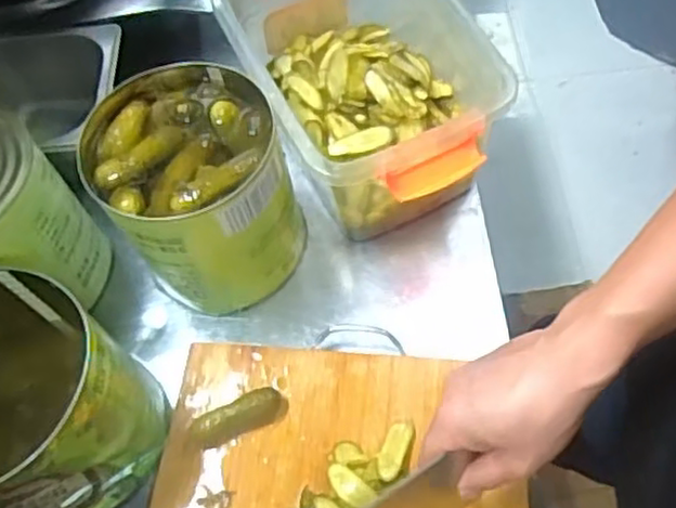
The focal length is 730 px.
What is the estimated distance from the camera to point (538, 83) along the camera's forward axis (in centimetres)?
169.0

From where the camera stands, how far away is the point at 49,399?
674mm

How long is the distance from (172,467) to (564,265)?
1118 mm

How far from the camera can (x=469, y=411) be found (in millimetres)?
470

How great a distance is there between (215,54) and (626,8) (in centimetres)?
136.7

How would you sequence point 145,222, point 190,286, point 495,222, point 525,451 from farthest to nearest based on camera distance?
point 495,222, point 190,286, point 145,222, point 525,451

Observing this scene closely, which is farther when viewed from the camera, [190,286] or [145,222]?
[190,286]

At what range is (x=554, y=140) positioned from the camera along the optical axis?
1619mm

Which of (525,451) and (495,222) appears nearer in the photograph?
(525,451)

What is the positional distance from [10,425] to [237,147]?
29.5 centimetres

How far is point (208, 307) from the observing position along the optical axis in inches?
27.03

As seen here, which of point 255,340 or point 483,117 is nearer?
point 483,117

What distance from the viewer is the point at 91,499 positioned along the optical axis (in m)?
0.61

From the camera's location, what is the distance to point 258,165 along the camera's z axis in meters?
0.58

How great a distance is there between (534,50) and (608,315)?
1.45 meters

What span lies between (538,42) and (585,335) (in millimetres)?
1475

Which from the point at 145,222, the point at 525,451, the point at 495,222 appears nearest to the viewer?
the point at 525,451

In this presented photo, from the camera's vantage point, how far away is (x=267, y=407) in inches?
24.66

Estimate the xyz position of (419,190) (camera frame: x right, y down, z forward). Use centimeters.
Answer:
(6.9, -5.4, 60.4)

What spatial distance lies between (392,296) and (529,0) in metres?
1.38

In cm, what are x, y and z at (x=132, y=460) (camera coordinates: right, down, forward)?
(-16.0, 16.2, 61.1)

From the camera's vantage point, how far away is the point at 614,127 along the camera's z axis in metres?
1.63

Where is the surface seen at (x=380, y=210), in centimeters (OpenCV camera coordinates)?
(4.1, -4.1, 68.0)
